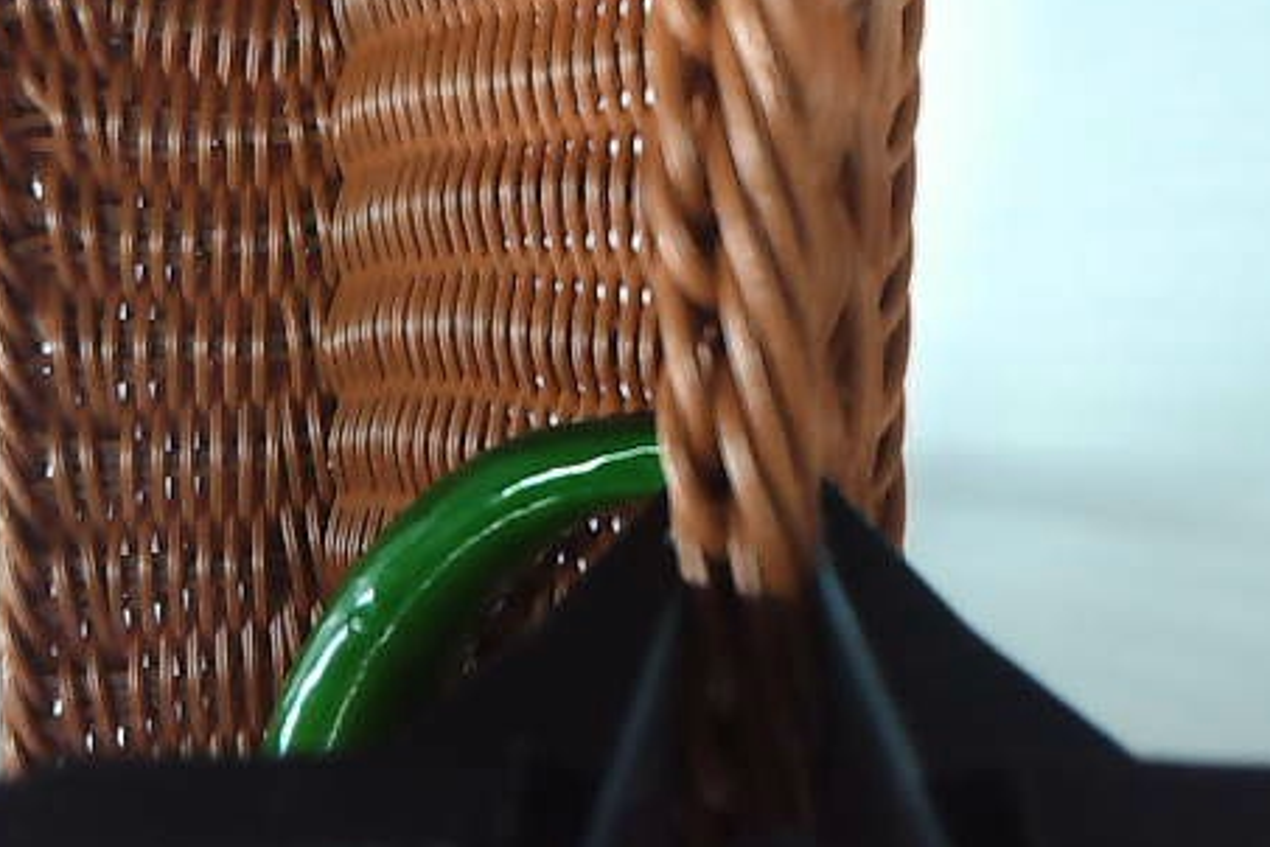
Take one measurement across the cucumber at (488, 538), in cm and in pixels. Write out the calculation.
Actual size ≈ 6.7 cm
Edge pixels: (266, 735), (626, 418)
Apparent size = sqrt((626 - 266)^2 + (735 - 418)^2) = 480 px
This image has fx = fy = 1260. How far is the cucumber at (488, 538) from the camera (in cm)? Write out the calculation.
Depth = focal length * actual size / apparent size = 1260 * 6.7 / 480 = 17.6 cm
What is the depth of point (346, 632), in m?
0.178
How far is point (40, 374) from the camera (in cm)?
22.8
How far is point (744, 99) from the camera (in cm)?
10.7
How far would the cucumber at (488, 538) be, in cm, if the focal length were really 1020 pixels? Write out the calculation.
Depth = focal length * actual size / apparent size = 1020 * 6.7 / 480 = 14.2 cm
